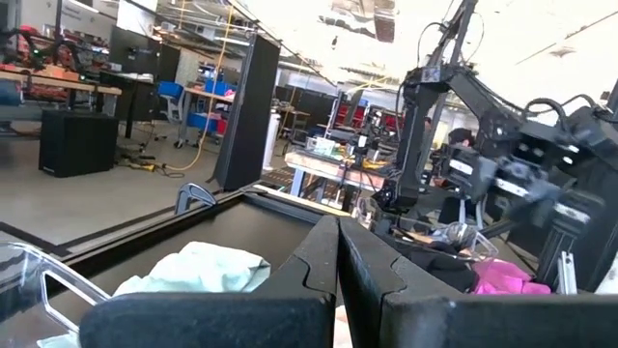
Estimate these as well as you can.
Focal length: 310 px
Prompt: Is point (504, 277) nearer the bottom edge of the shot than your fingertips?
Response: Yes.

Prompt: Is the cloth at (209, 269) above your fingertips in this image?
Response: No.

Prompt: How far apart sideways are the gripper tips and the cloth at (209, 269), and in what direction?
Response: From here, 150 mm left.

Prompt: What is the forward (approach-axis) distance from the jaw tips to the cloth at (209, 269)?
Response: Estimated 259 mm.

